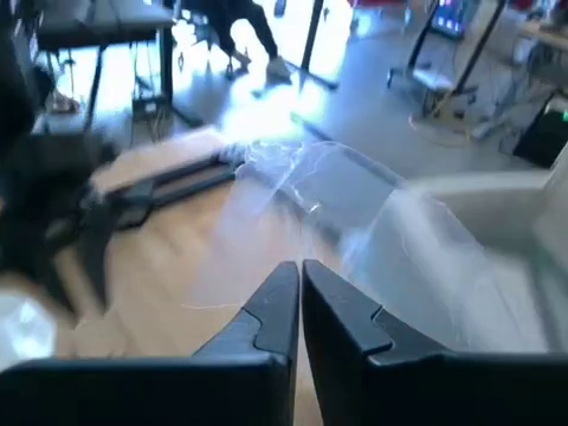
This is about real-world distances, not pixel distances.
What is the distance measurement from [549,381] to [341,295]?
48 mm

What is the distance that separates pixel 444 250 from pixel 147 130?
2307 millimetres

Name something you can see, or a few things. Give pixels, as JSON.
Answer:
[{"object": "clear plastic wrapper", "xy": [331, 195]}]

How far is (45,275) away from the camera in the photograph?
0.883 ft

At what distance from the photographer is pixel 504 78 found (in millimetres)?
3566

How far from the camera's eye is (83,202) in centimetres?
30.9

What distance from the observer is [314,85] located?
3.23 meters

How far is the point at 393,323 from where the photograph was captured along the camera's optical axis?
0.07m

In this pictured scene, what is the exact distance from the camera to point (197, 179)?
0.74 metres

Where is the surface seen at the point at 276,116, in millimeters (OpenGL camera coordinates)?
(-59, 682, -2721)

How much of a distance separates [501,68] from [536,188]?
158.01 inches

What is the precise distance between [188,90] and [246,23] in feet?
2.45

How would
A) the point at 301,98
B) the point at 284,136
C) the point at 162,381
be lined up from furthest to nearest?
the point at 301,98, the point at 284,136, the point at 162,381

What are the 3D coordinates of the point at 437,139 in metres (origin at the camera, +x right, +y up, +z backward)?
(1.124, 0.544, -2.876)

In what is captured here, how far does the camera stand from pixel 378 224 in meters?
0.30

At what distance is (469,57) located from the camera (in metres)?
3.29

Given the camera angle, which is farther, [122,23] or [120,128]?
[120,128]

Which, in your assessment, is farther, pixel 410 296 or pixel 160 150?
pixel 160 150
